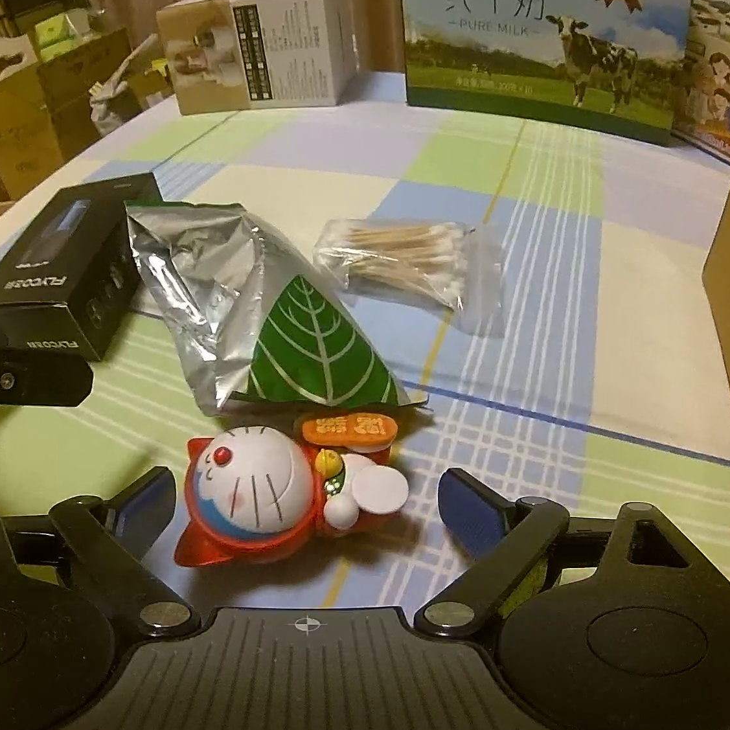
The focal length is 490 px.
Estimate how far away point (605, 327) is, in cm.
20.5
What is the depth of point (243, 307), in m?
0.18
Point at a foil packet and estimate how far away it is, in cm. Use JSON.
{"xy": [259, 327], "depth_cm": 17.3}
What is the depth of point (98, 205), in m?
0.26
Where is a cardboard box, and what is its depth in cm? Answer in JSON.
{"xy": [276, 43], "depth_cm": 39.5}
